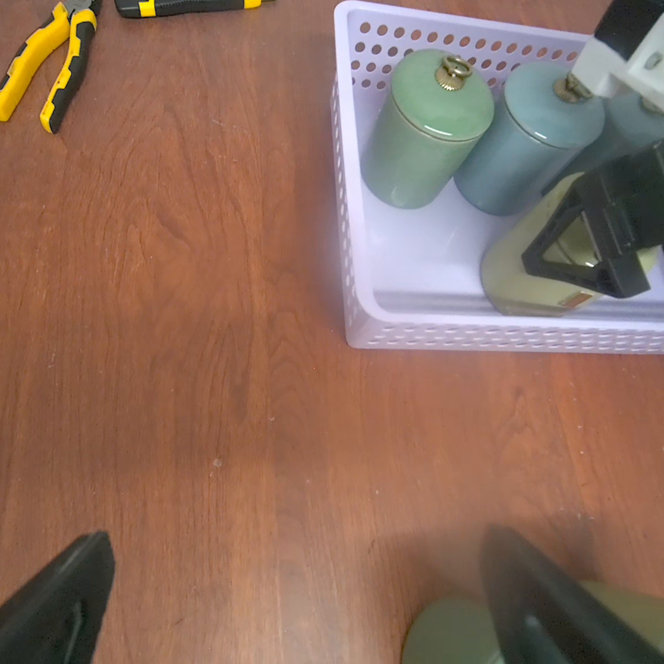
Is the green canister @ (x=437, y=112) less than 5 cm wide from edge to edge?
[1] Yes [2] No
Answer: 2
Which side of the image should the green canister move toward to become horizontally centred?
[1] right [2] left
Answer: 2
